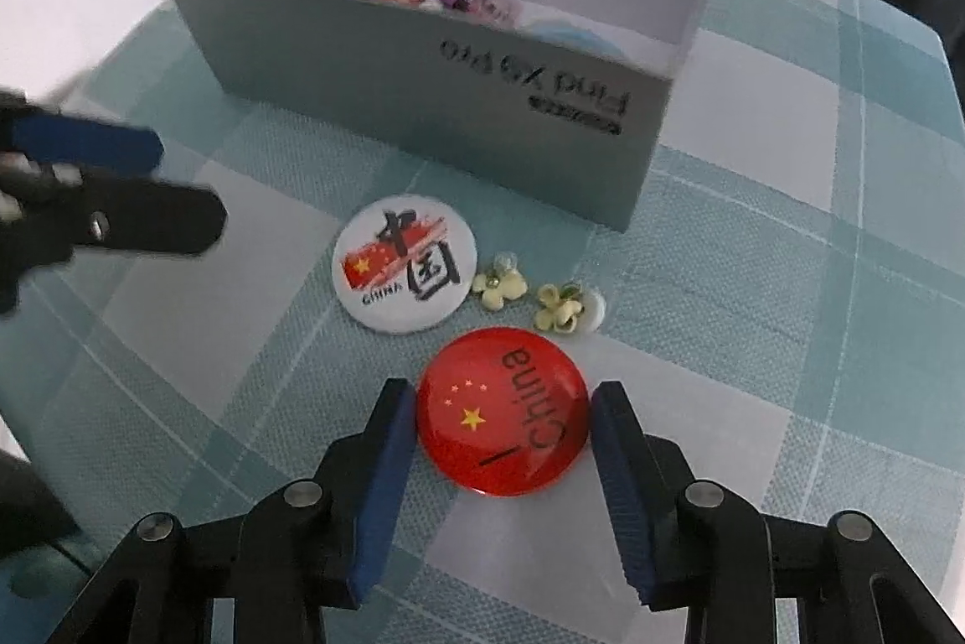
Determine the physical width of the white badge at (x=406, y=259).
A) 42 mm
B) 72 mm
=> A)
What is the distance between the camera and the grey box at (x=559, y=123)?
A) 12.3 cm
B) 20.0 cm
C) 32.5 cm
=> A)
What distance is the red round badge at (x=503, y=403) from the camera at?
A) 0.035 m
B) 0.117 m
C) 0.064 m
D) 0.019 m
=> B)
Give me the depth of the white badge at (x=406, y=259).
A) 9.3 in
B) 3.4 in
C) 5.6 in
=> C)
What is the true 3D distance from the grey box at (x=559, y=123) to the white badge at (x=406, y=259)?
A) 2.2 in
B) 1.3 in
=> A)
